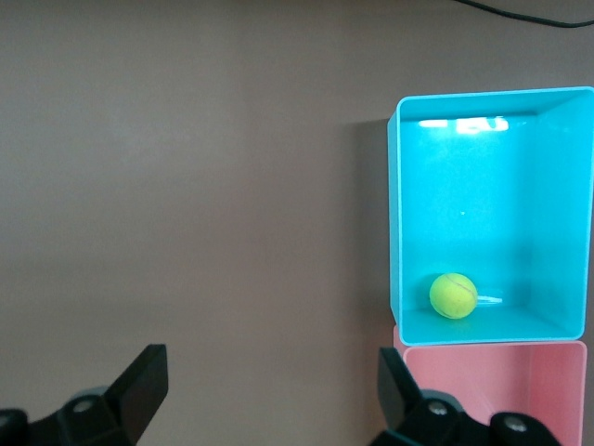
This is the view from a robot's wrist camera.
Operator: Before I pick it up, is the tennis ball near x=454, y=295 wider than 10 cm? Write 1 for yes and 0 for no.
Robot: 0
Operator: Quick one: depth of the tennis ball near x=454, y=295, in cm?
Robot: 51.9 cm
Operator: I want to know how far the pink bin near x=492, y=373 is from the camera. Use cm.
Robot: 58.3 cm
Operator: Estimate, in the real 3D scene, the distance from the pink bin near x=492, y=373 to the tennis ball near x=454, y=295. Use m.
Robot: 0.179 m
